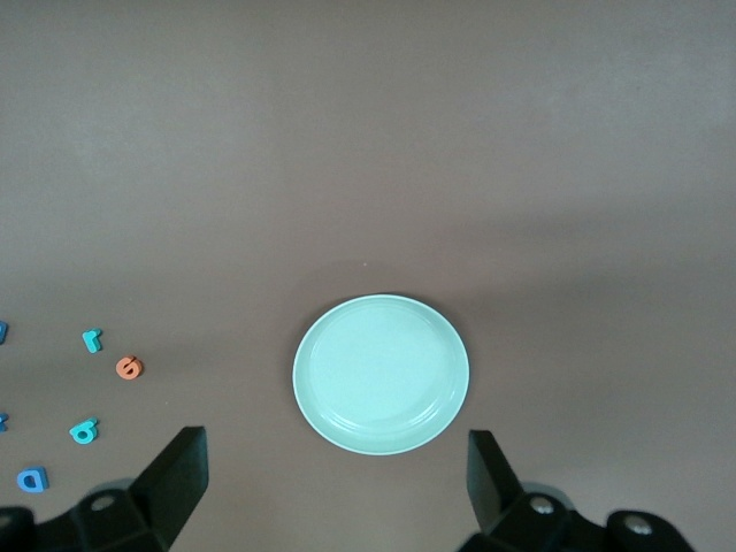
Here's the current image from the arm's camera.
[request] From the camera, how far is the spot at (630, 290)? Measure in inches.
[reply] ~19.9 inches
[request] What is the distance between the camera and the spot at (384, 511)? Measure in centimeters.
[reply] ~57.2 centimeters
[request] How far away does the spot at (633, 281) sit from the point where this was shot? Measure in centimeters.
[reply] ~50.3 centimeters
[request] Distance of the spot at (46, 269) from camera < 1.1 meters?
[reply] yes
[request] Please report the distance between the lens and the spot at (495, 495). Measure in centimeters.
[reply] ~11.6 centimeters
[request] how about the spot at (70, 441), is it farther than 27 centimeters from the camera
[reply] yes
